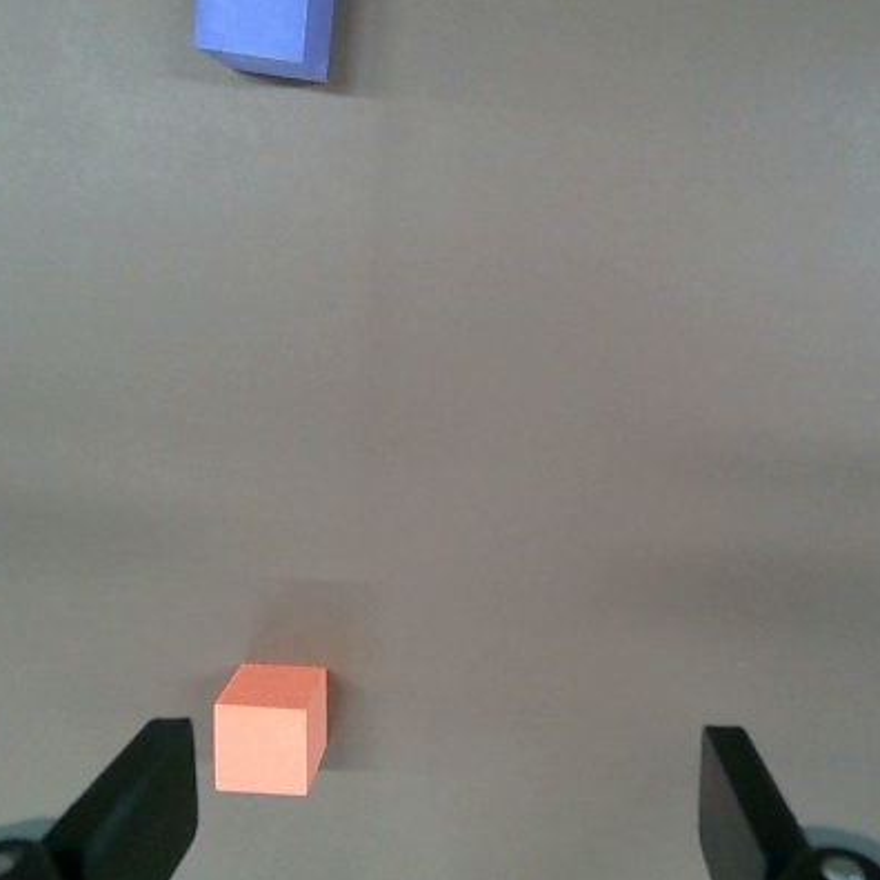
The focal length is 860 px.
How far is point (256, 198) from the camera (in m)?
0.539
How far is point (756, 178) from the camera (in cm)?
53.7
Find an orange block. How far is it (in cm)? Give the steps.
Pixel: (272, 707)
Edges: (267, 791), (272, 665)
Apparent size = √((272 - 267)² + (791 - 665)²) = 126 px
Actual size ≈ 8.2 cm
Distance = focal length · actual size / apparent size = 860 · 8.2 / 126 = 56.0 cm
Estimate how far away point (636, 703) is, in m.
0.614
